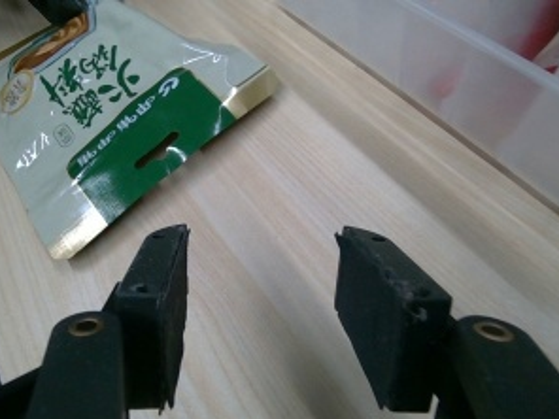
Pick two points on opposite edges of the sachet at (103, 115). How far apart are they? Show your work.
Actual size ≈ 13.7 cm
Edge pixels: (5, 170), (229, 46)
Apparent size = √((229 - 5)² + (170 - 46)²) = 256 px
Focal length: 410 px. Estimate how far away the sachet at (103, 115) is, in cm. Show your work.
Depth = focal length · actual size / apparent size = 410 · 13.7 / 256 = 21.9 cm
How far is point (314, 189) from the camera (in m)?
0.168
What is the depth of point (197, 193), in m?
0.182
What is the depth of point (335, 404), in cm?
13.0
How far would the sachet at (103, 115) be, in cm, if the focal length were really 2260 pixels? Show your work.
Depth = focal length · actual size / apparent size = 2260 · 13.7 / 256 = 120.9 cm
